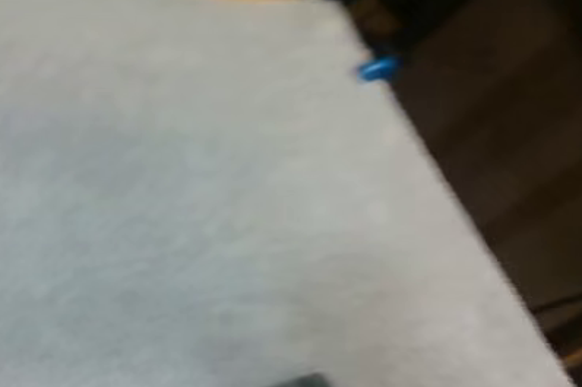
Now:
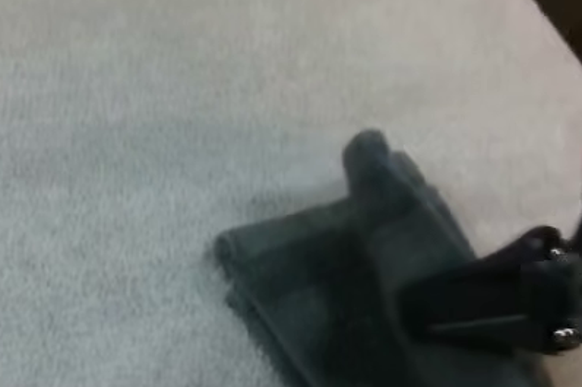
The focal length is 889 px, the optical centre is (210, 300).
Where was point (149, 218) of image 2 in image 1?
[135, 330]
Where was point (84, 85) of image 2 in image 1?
[34, 147]
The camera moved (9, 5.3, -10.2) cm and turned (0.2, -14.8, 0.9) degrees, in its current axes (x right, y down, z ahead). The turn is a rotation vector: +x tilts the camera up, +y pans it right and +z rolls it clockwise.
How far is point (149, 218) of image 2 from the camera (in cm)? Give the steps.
In image 1: (135, 330)
Lens distortion: small
With the camera's turn undone = (135, 330) rotated by (-0.2, 14.8, -0.9) degrees = (367, 333)
Parallax in x = 367 - 149 = 218 px
Pixels from centre = 367 - 210 = 157 px
Depth = (focal length × move right - pixels from centre × move ahead) / parallax = (889 × 9 - 157 × (-10.2)) / 218 = (8001 - (-1601.4)) / 218 = 9602.4 / 218 = 44.0 cm
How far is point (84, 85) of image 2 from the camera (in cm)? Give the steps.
In image 1: (34, 147)
Lens distortion: small
With the camera's turn undone = (34, 147) rotated by (-0.2, 14.8, -0.9) degrees = (264, 154)
Parallax in x = 264 - 84 = 180 px
Pixels from centre = 264 - 210 = 54 px
Depth = (focal length × move right - pixels from centre × move ahead) / parallax = (889 × 9 - 54 × (-10.2)) / 180 = (8001 - (-550.8)) / 180 = 8551.8 / 180 = 47.5 cm
